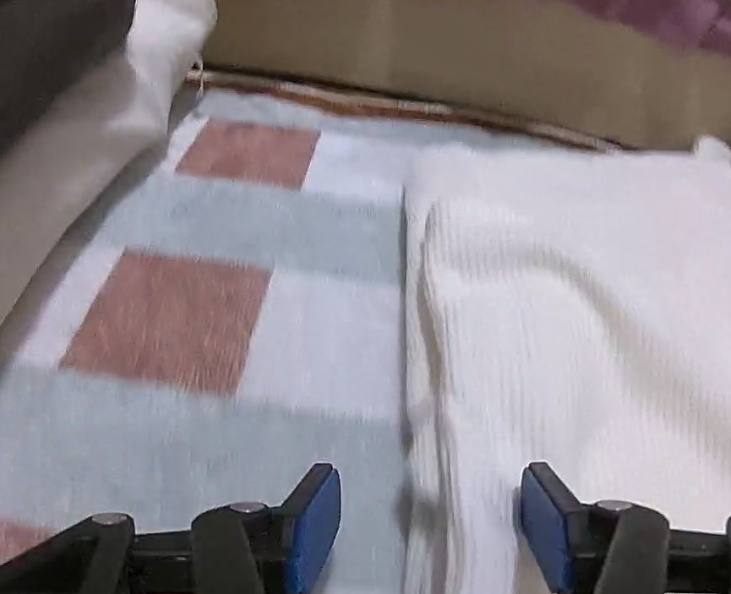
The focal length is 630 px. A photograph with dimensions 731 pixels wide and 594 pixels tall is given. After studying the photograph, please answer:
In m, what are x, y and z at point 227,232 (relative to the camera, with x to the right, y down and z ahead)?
(-0.064, -0.030, 0.287)

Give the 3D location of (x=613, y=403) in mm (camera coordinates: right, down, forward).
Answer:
(81, 34, 192)

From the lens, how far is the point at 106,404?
208 millimetres

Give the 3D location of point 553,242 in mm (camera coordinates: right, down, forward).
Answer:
(70, -21, 230)

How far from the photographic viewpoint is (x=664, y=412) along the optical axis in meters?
0.190

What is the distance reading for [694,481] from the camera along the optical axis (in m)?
0.167

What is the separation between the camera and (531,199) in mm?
279

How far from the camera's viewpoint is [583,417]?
0.593 ft

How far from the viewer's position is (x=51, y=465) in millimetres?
186

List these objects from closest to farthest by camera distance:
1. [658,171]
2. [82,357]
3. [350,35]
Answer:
[82,357] < [658,171] < [350,35]

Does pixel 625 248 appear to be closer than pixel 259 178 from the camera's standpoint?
Yes

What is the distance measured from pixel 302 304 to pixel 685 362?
0.150 metres

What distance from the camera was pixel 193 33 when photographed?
1.115 ft

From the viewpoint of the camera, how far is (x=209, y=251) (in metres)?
0.276

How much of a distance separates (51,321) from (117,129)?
9.7 cm

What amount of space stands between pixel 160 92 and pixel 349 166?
0.112 meters

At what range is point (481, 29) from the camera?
1.261 feet

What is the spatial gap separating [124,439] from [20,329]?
73 mm

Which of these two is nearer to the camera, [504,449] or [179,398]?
[504,449]

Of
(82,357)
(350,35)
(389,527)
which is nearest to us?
(389,527)

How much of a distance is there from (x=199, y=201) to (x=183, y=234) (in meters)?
0.027

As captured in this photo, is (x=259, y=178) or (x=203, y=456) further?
(x=259, y=178)

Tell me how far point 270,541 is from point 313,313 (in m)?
0.152
